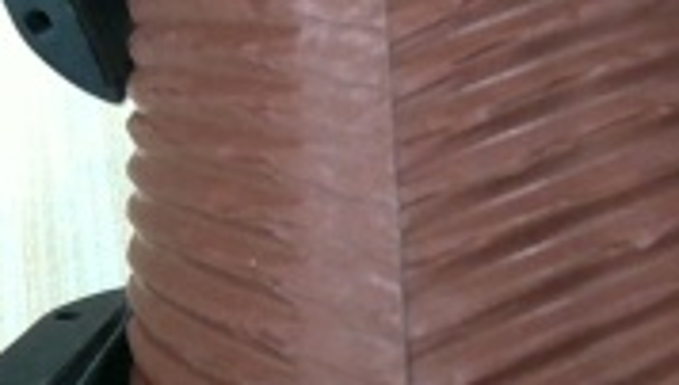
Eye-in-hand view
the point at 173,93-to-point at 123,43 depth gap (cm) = 3
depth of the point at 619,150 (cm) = 6
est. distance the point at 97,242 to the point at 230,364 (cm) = 16
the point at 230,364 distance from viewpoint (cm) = 6
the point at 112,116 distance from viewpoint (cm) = 22
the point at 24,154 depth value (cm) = 23
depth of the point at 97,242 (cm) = 21
